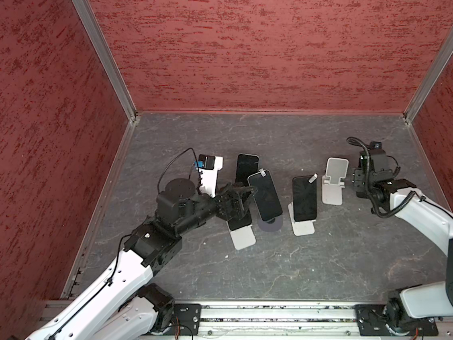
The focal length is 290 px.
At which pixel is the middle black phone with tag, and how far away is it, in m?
(304, 189), 0.887 m
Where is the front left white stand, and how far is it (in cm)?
(242, 237), 89.1 cm
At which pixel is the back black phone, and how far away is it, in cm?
(246, 164), 94.5 cm
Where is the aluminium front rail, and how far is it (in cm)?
(220, 318), 76.7 cm
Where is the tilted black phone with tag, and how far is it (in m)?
(264, 188), 0.852 m
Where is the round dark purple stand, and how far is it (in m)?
(273, 225), 0.926 m
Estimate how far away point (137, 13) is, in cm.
92.8
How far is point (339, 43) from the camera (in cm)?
99.8
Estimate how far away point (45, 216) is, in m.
0.767
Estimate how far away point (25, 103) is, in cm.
70.0
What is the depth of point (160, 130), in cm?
117.7
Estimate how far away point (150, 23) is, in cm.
95.8
